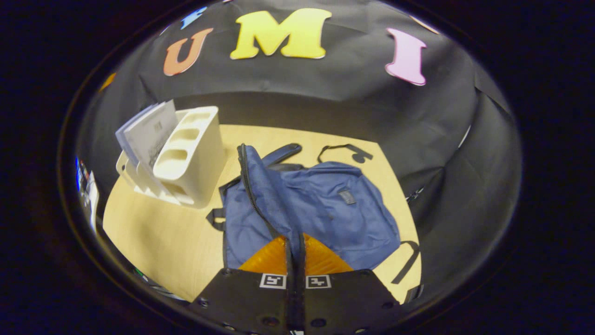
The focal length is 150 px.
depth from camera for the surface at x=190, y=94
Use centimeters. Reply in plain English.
The camera sees the surface at x=190, y=94 at a depth of 47.5 cm.
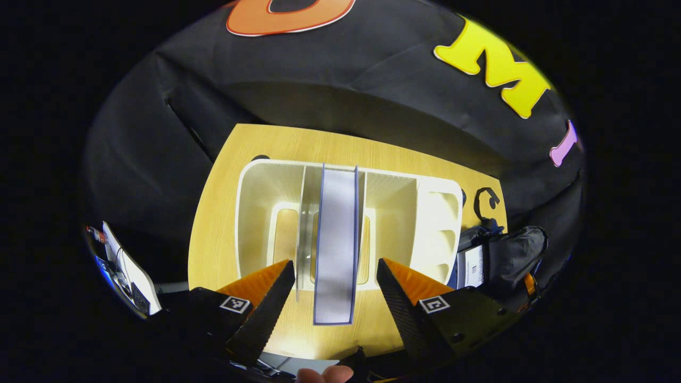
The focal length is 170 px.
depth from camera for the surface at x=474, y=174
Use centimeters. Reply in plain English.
The camera sees the surface at x=474, y=174 at a depth of 51.9 cm.
